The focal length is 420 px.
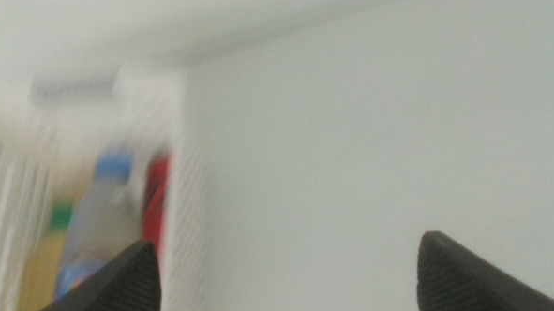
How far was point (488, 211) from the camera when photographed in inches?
15.90

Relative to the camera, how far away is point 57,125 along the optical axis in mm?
422

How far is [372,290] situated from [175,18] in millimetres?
363

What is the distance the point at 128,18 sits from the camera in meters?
0.472

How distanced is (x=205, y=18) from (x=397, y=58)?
0.226 meters

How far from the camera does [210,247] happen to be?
432 mm

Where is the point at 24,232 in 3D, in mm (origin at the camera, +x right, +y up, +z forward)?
(-230, -71, 390)

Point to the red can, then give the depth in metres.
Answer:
(157,200), 0.420 metres

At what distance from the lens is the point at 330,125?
461mm

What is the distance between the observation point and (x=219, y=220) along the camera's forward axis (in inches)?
17.37

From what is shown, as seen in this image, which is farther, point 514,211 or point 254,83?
point 254,83

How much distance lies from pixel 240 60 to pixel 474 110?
266 mm

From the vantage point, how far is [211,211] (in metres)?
0.446

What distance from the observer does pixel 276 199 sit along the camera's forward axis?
44.1 cm

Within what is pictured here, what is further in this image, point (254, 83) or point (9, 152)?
point (254, 83)

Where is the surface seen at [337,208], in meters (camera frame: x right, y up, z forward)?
(0.062, -0.054, 0.427)

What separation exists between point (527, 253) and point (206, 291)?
301 millimetres

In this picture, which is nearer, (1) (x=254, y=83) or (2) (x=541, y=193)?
(2) (x=541, y=193)

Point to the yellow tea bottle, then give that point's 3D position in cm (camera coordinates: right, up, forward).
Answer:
(38, 265), at (-22.2, -10.3, 39.8)

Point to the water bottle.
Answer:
(101,210)
